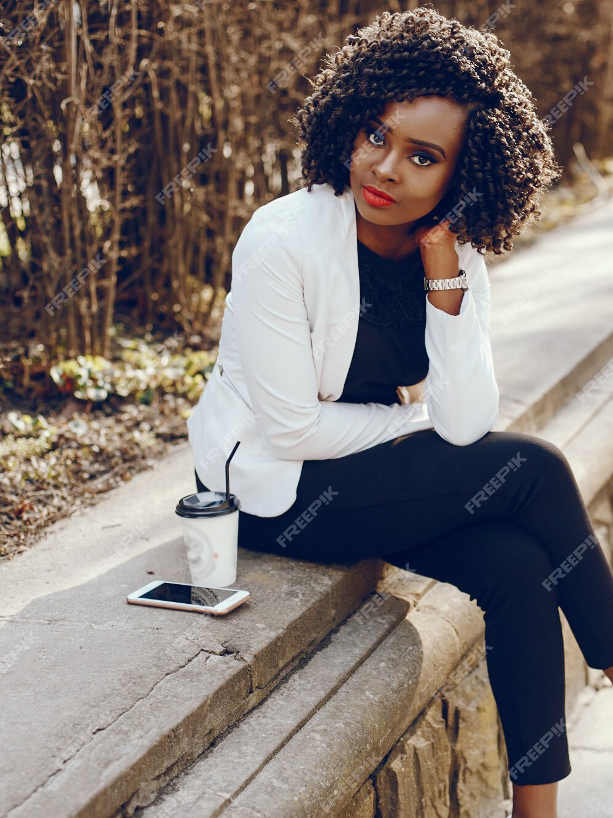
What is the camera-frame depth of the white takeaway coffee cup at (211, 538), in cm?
216.2
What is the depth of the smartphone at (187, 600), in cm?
215.8
